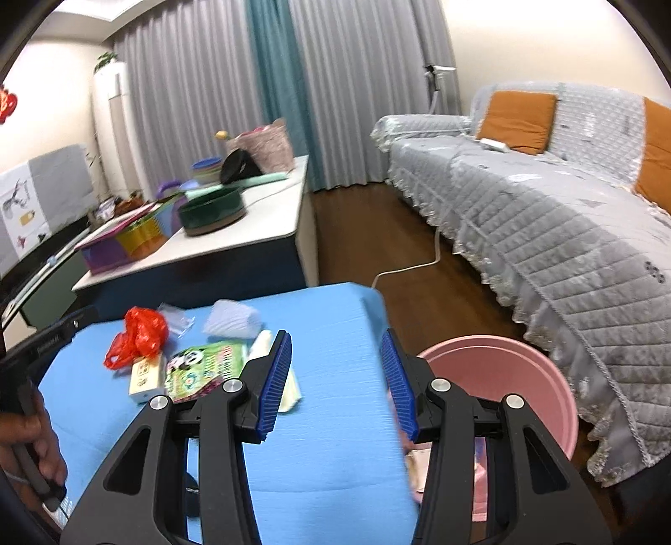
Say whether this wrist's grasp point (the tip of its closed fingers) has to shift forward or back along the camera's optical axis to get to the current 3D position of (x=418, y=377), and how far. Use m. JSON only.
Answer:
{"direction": "back", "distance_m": 0.047}

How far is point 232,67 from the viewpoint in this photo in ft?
4.815

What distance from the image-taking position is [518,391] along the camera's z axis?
27.9cm

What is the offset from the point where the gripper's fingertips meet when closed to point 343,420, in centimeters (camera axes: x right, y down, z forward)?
(0.6, 10.3, 9.1)

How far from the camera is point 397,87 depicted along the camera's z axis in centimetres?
170.9

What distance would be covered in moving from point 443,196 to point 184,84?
2.234m

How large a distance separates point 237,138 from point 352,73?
4.937 ft

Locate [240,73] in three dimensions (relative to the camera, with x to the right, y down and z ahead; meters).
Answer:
(-0.777, -1.647, 1.509)

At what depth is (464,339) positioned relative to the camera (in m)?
0.312

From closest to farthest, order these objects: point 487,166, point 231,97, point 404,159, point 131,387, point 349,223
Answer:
point 131,387 < point 487,166 < point 404,159 < point 349,223 < point 231,97

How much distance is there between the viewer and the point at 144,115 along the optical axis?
1.502 metres

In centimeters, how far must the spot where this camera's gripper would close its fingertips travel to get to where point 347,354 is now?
17.2

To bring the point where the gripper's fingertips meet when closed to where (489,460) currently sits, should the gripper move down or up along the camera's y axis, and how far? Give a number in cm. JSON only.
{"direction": "down", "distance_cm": 2.3}

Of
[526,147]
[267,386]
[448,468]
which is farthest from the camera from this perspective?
[526,147]

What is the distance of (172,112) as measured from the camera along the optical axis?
1571 mm

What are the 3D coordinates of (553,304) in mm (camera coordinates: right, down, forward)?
(480, 64, 414)

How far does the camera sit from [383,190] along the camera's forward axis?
1.937 metres

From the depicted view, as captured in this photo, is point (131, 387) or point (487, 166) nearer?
point (131, 387)

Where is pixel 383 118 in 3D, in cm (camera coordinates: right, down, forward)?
(32.1, -105.1, 147.2)

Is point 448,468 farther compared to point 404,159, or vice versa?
point 404,159

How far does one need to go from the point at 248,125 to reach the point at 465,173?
5.888ft

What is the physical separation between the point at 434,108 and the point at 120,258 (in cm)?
230.1

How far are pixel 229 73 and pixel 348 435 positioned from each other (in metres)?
2.385

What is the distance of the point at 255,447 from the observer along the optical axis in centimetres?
20.2

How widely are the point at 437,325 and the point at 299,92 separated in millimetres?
1947

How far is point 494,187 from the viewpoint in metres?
0.574

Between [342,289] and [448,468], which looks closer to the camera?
[448,468]
